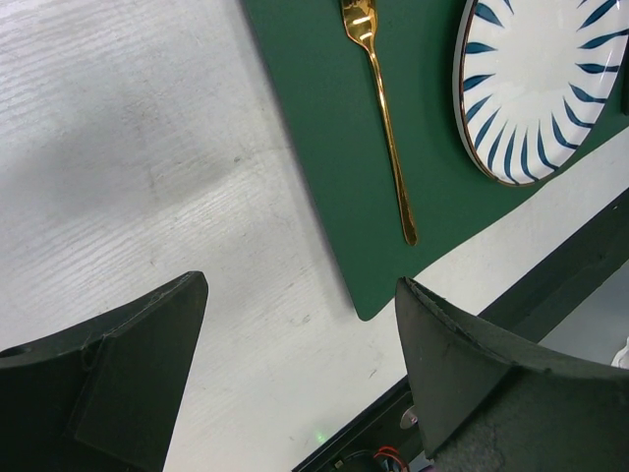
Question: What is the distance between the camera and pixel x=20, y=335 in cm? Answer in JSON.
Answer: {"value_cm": 19.4}

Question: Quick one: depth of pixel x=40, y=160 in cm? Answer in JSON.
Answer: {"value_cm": 17.4}

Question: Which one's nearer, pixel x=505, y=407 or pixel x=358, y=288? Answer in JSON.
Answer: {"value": "pixel x=505, y=407"}

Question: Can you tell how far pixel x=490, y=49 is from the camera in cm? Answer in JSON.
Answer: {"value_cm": 27.1}

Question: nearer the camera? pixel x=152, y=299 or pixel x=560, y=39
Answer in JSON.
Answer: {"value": "pixel x=152, y=299"}

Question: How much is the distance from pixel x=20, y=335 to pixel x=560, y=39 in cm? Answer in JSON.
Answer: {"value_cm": 41.9}

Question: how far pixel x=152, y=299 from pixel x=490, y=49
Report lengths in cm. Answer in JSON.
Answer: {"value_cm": 28.0}

